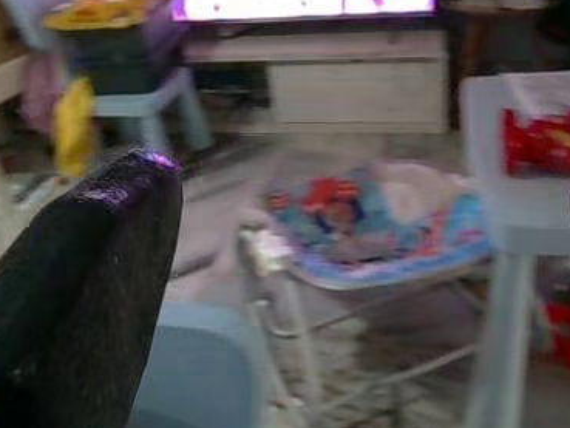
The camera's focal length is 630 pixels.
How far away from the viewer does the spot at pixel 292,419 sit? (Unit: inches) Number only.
44.6

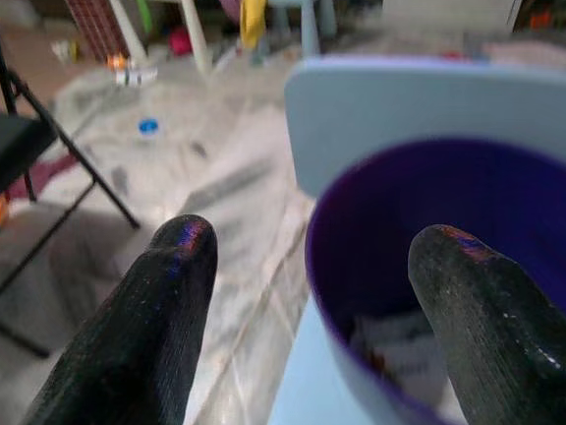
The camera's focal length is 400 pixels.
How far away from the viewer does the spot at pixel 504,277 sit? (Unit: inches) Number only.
2.8

